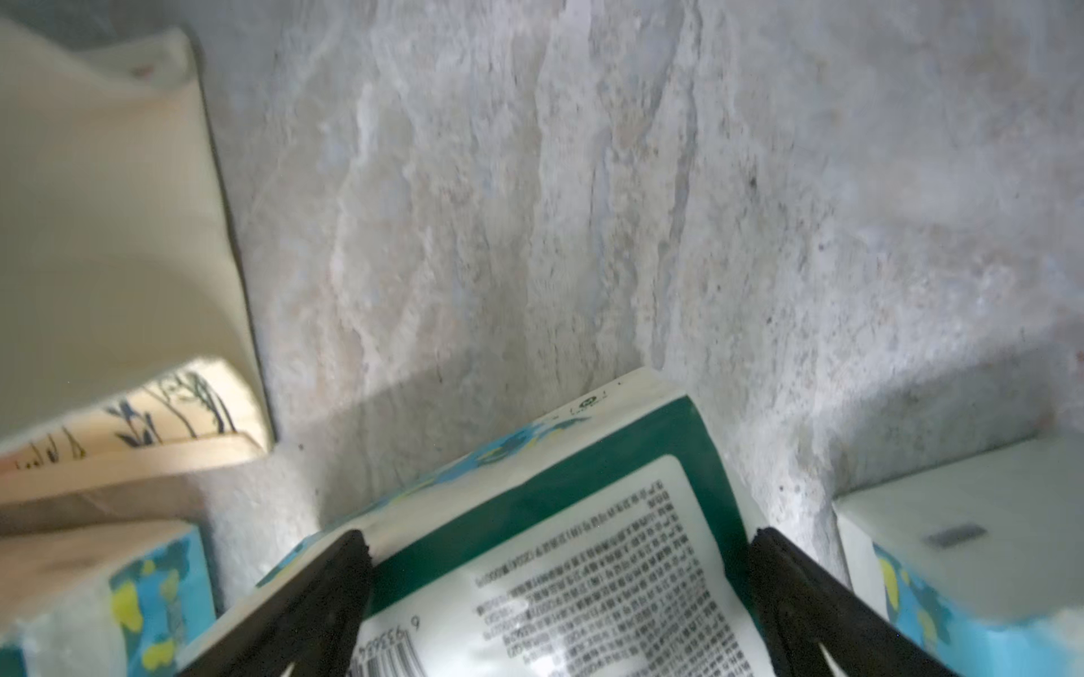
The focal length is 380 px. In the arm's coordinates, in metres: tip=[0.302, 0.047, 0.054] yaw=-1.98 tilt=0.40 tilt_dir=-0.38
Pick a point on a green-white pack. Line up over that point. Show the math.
Green-white pack: pixel (556, 526)
Where the gripper would land: (554, 551)
Error right in the picture ≈ 0.000 m
Error up in the picture ≈ 0.012 m
Picture right, in the arm's axes = (cos(yaw), sin(yaw)) = (cos(-1.98), sin(-1.98)) = (-0.398, -0.917)
Picture up, in the arm's axes = (-sin(yaw), cos(yaw)) = (0.917, -0.398)
Move = error right × picture right + error up × picture up = 0.000 × (-0.398, -0.917) + 0.012 × (0.917, -0.398) = (0.011, -0.005) m
Target = tip + move = (0.302, 0.047) + (0.011, -0.005) = (0.313, 0.042) m
Distance to move = √(0.011² + (-0.005)²) = 0.012 m
Lined up before the move (within 0.02 m)? 0.012 < 0.02, so yes
